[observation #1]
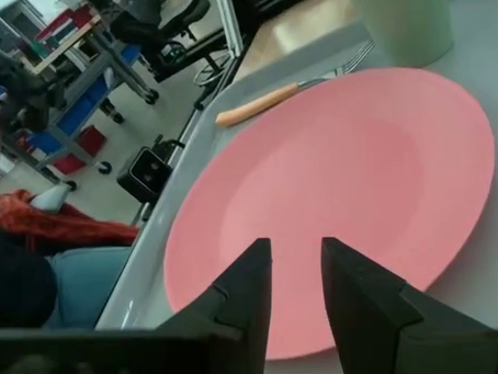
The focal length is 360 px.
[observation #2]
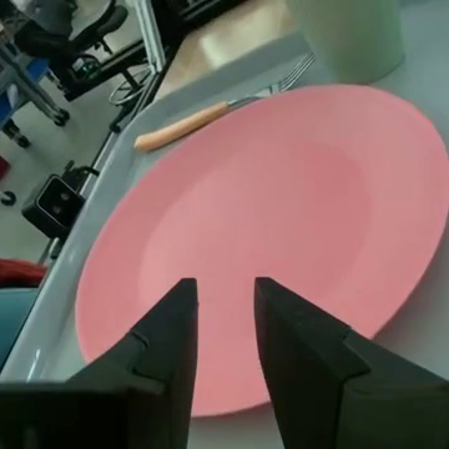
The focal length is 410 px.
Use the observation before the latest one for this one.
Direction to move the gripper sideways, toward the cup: right.
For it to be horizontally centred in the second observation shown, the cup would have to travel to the left.
